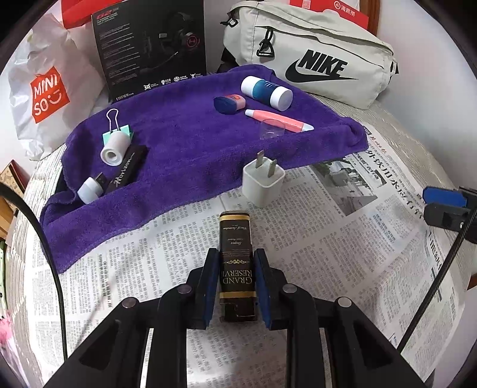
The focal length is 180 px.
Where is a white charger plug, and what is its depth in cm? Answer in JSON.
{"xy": [262, 177], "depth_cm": 13.3}
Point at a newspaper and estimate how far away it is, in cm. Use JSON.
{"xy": [345, 228], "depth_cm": 13.8}
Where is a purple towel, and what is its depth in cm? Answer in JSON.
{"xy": [201, 148], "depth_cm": 18.4}
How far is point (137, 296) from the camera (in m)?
0.11
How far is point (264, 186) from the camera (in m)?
0.13
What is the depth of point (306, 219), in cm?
14.4
